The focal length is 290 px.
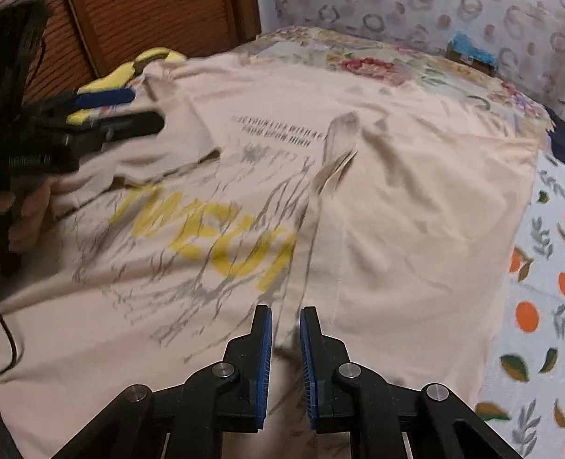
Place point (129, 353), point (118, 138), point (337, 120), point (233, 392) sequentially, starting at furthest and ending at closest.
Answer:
point (337, 120) > point (118, 138) > point (129, 353) > point (233, 392)

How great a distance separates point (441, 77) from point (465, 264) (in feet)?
3.35

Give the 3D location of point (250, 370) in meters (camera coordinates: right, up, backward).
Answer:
(-0.010, -0.043, -0.080)

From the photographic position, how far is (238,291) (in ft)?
0.48

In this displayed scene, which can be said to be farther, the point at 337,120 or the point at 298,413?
the point at 337,120

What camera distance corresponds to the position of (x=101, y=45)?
617 millimetres

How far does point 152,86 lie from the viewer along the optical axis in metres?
0.29

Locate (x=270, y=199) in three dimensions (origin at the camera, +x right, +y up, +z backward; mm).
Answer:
(-8, 19, -180)

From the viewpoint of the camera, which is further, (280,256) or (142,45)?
(142,45)

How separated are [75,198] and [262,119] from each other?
0.18 m

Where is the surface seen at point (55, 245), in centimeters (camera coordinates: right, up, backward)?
(-18.8, -1.1, -18.6)

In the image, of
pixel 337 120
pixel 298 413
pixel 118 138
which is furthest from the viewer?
pixel 337 120

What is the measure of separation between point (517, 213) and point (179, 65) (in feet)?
1.34

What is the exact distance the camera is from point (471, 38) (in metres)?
1.15

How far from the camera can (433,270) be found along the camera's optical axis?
0.14 meters

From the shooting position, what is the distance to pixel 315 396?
0.230 feet

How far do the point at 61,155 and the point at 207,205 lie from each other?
3.93 inches

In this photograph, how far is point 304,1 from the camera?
153.5cm

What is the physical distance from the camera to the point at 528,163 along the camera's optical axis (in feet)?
0.58

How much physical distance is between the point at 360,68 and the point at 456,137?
0.85 m

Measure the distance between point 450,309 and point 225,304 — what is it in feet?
0.38

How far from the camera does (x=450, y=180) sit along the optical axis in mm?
169
